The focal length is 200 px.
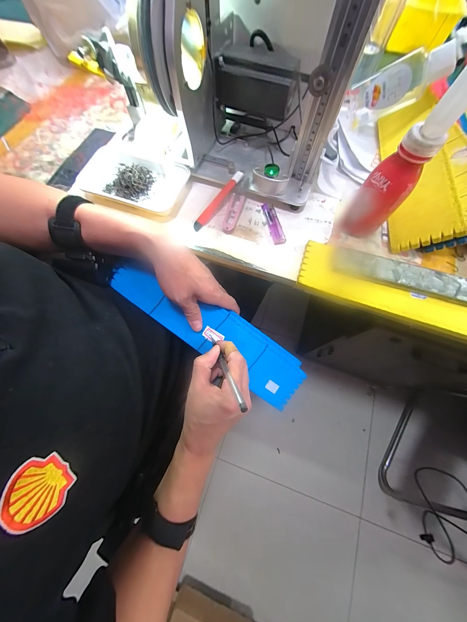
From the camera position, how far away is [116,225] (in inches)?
9.78

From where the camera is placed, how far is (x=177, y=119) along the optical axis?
360 millimetres

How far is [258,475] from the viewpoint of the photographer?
75.9cm

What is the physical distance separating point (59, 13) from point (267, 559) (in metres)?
1.493

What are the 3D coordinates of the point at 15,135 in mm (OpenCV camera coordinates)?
(-440, -354, 411)

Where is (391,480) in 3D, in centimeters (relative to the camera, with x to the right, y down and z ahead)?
(55.8, 59.6, 71.9)

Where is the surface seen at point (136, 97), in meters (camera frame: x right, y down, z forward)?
(-0.159, -0.350, 0.335)

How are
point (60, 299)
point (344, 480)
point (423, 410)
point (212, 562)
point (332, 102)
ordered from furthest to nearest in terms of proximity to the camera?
point (423, 410)
point (344, 480)
point (212, 562)
point (332, 102)
point (60, 299)

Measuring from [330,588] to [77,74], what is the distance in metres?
1.515

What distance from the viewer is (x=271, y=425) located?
2.752 feet

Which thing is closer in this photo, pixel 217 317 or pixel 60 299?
pixel 60 299

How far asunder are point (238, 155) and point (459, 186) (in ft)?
1.092

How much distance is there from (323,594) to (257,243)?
3.187 feet

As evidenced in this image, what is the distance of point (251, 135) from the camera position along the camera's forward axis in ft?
1.242

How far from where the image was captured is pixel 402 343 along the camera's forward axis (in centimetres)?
44.4

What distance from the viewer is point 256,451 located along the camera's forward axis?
2.612 feet

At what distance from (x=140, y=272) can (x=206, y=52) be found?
295mm

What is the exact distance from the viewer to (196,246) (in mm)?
321

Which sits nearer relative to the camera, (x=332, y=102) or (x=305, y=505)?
(x=332, y=102)

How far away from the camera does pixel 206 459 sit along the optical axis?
0.881 feet

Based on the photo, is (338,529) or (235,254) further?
(338,529)

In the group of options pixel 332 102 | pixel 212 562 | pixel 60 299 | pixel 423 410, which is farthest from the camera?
pixel 423 410

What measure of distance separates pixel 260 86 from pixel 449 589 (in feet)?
4.338
